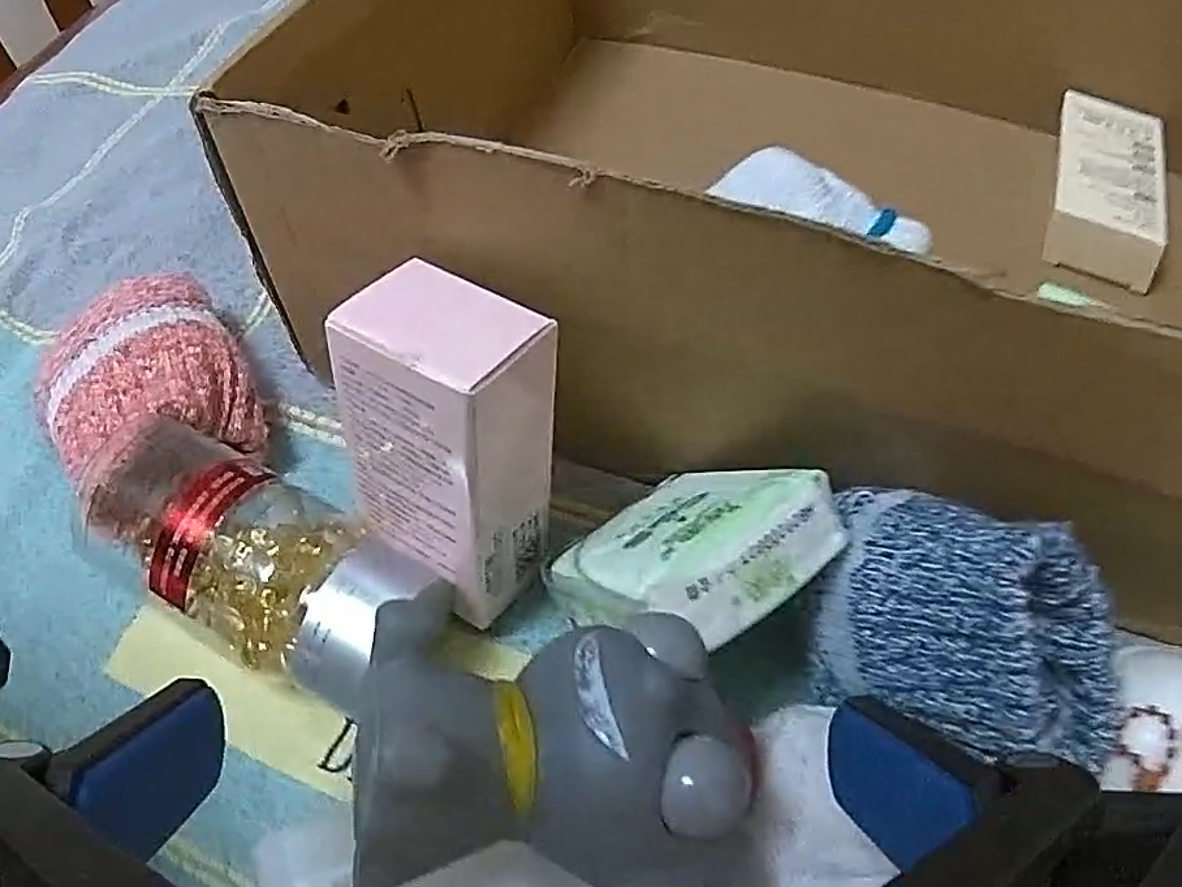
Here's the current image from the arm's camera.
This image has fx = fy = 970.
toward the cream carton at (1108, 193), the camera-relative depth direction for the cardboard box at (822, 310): farther
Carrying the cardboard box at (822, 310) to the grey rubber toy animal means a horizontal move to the left in the frame.
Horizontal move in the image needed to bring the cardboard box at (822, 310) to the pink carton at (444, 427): left.
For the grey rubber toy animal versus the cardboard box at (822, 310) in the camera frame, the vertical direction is down.
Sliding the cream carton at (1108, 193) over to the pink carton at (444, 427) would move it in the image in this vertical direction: down.
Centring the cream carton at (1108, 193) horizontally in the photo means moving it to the left.
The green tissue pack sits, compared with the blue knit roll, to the left in the photo.
